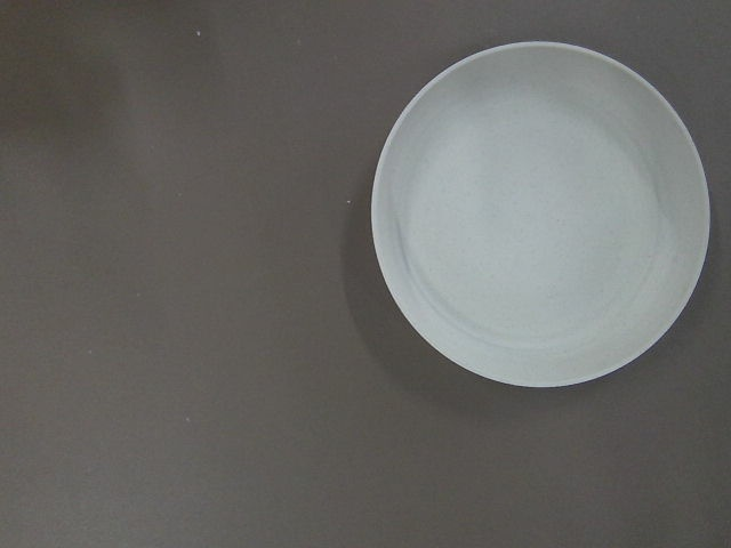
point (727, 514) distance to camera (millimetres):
341
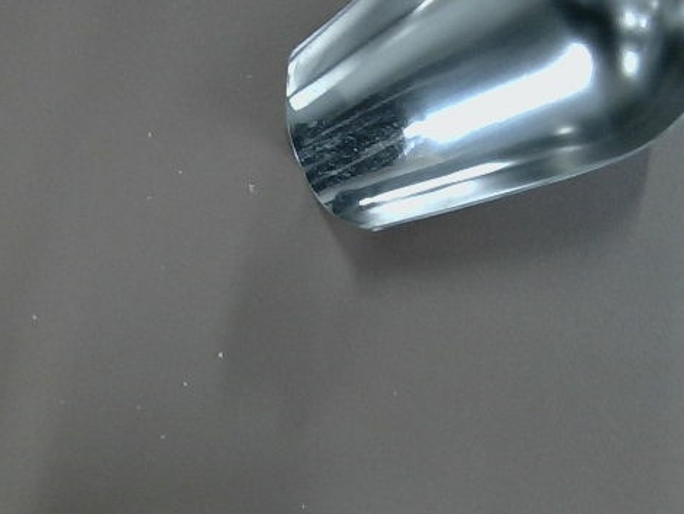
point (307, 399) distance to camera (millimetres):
243
